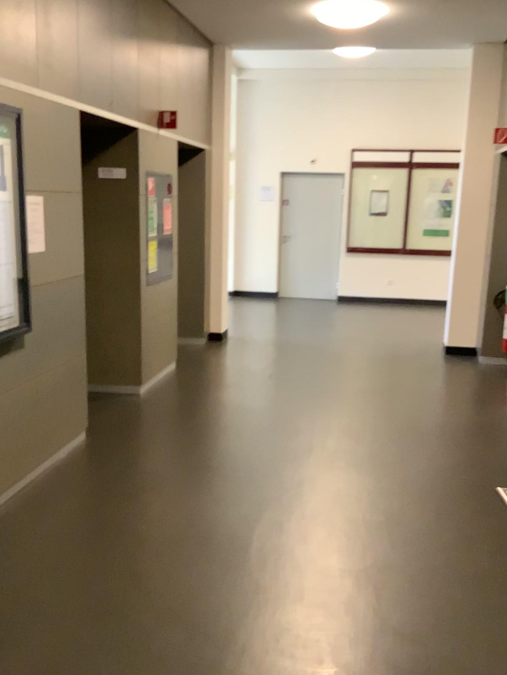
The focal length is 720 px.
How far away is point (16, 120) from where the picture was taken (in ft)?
11.6

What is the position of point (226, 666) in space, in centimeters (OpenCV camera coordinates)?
(-9, 113, 244)

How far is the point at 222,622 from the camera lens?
8.83ft

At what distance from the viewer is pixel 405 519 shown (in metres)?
3.61

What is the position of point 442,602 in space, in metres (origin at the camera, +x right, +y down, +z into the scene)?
(0.77, 1.08, 2.88)

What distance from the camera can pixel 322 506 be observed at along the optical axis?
3748 mm

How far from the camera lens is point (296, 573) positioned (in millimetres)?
3072

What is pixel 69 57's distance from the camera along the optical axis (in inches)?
165

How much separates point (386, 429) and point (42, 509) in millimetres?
2344

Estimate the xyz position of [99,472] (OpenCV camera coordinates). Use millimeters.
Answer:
(-893, 788, 4156)

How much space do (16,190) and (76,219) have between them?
3.13 ft

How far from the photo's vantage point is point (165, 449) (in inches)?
178

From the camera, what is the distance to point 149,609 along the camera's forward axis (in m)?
2.77

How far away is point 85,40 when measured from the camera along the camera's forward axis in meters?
4.35

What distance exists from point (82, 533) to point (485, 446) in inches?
103
